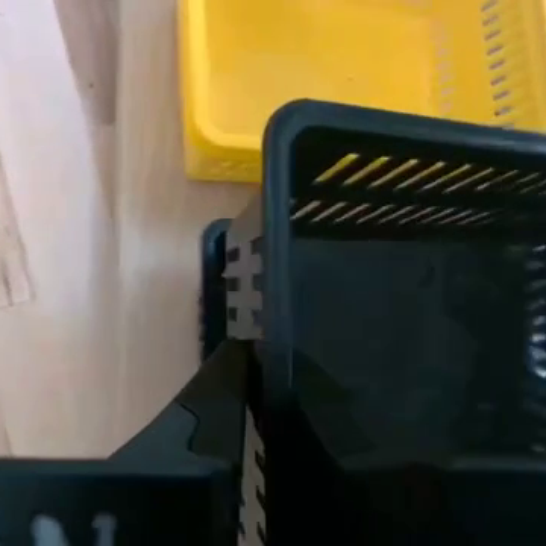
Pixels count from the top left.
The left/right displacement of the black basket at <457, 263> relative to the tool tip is 8.3 cm to the right.
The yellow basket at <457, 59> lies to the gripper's right.
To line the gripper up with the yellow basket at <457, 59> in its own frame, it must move 7.1 cm up.
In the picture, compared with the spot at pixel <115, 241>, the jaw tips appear lower.
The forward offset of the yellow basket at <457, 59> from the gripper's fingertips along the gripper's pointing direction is 16.3 cm.
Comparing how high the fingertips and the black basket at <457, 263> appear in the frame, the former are lower.
